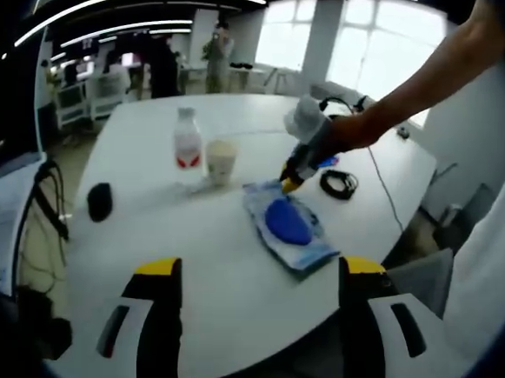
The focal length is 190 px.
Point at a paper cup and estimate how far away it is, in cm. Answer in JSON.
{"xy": [220, 161], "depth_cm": 35.7}
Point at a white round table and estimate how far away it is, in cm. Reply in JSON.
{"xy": [194, 258], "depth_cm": 25.7}
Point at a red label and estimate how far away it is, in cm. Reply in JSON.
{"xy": [185, 141], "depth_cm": 29.7}
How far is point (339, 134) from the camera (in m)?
0.295
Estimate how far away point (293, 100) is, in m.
1.255
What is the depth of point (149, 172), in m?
0.389
